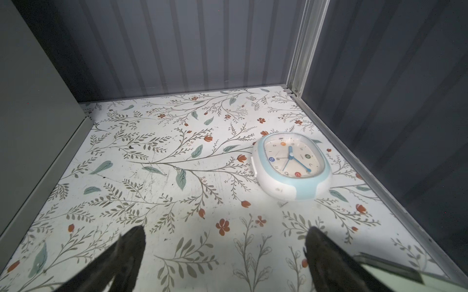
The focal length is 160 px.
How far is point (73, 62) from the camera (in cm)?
38.1
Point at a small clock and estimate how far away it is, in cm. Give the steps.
Pixel: (290, 163)
Edges: (252, 166), (329, 166)
Size in the image = 329 − 252 = 77 px
Physical size ≈ 9.7 cm
Distance = focal length × physical size / size in the image = 160 × 9.7 / 77 = 20.2 cm
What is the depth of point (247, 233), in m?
0.19
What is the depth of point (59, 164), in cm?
24.9
